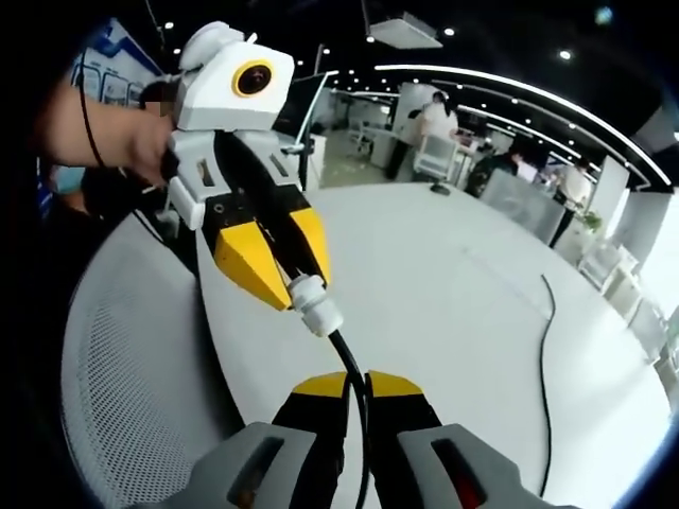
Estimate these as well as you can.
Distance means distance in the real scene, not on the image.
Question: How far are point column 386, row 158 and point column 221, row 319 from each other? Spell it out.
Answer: four hundred centimetres

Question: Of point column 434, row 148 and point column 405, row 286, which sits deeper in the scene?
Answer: point column 434, row 148

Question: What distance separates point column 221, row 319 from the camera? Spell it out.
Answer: twenty-eight centimetres

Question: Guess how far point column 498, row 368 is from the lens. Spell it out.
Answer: twenty-seven centimetres

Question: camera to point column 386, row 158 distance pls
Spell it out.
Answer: three hundred sixty-seven centimetres

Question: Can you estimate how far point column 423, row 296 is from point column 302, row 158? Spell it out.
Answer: sixty-four centimetres

